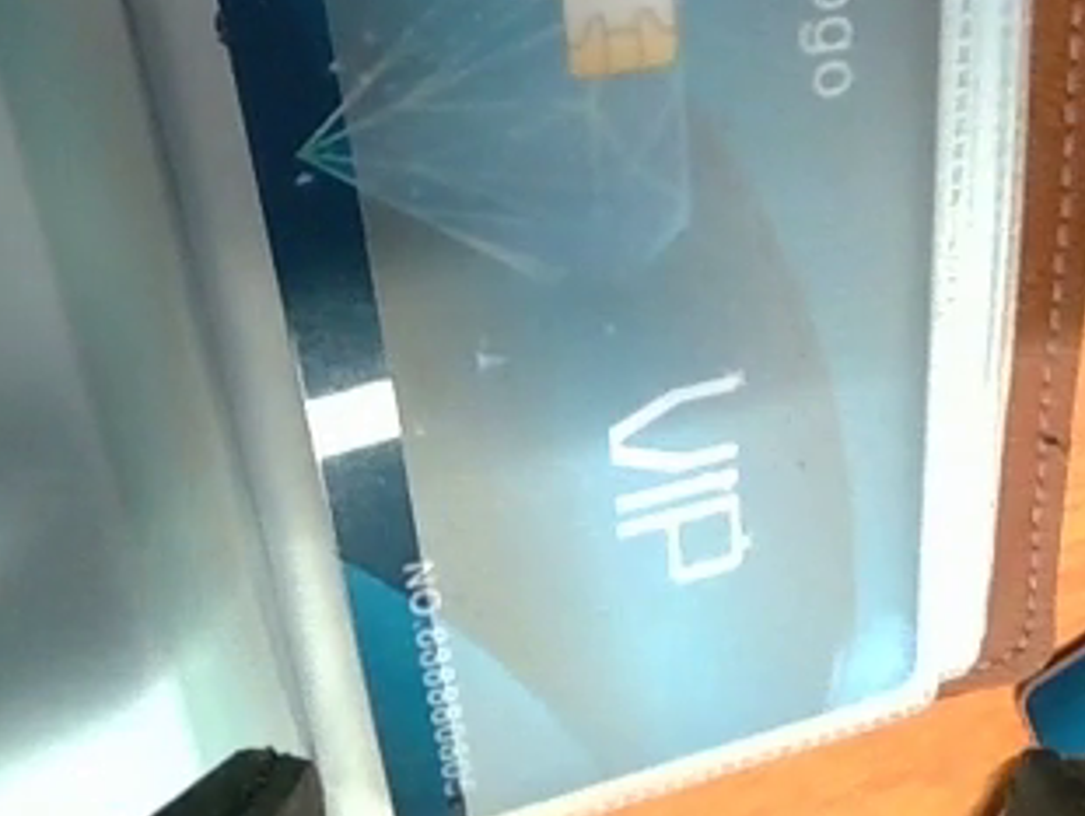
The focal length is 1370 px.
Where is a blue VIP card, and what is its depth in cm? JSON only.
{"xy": [589, 117], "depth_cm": 10.3}
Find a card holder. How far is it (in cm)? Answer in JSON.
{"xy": [117, 281], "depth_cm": 10.1}
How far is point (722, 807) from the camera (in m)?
0.16
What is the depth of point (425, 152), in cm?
10.0
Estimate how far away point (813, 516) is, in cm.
12.8
